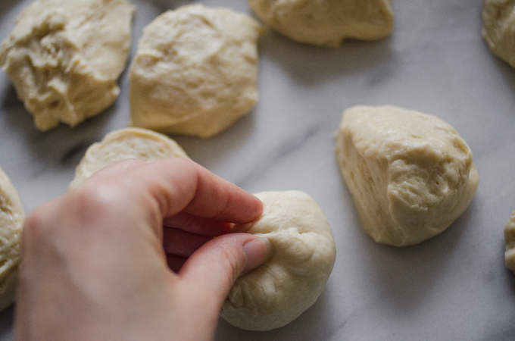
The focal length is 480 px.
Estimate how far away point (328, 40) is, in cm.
24.4
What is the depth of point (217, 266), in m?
0.14
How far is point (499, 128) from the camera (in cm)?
22.3
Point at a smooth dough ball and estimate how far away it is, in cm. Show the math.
Pixel: (404, 173)
Opposite edges: (346, 111), (451, 223)
Size in pixels = sqrt((451 - 346)**2 + (223 - 111)**2) = 154 px
Actual size ~ 6.0 cm
Distance from the camera = focal length * actual size / size in pixels = 480 * 6.0 / 154 = 18.7 cm
